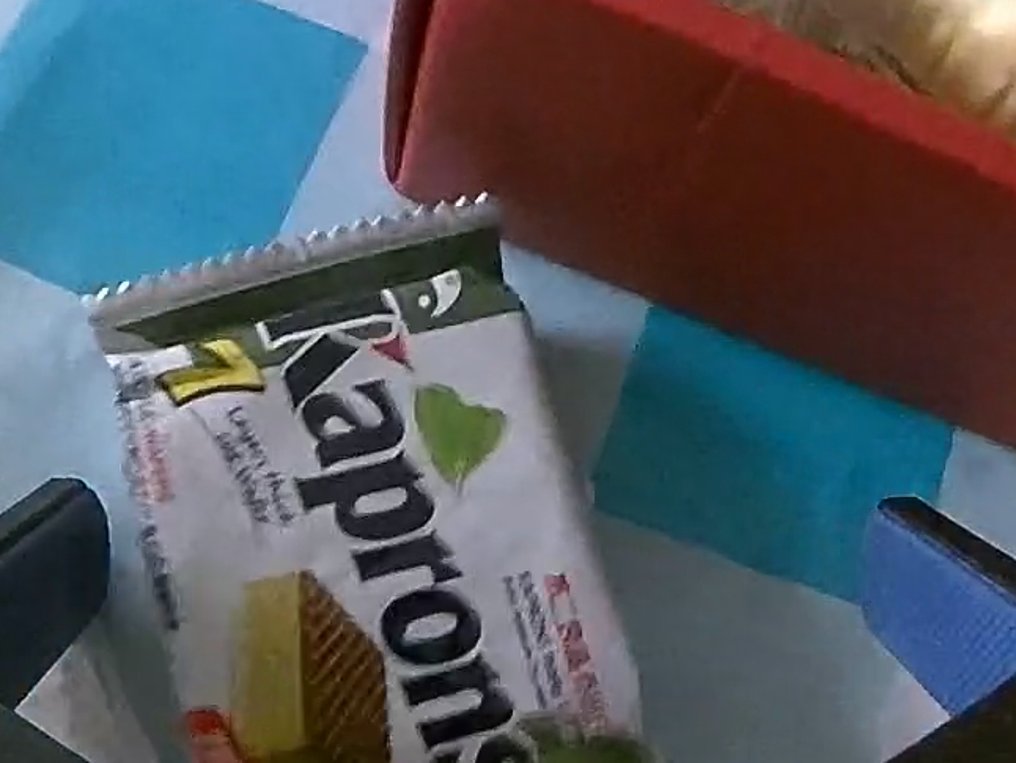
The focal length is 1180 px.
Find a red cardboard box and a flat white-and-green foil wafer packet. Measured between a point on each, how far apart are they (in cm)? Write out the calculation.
Red cardboard box: pixel (889, 276), depth ≈ 14.3 cm
Flat white-and-green foil wafer packet: pixel (375, 535), depth ≈ 13.9 cm
Offset in the image plane ≈ 7.1 cm
Depth offset = 14.3 - 13.9 = 0.4 cm
Straight-line distance = √(offset in the image plane² + depth offset²) = √(7.1² + 0.4²) = 7.1 cm
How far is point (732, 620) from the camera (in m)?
0.16
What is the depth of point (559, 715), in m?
0.13
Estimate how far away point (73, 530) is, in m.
0.13
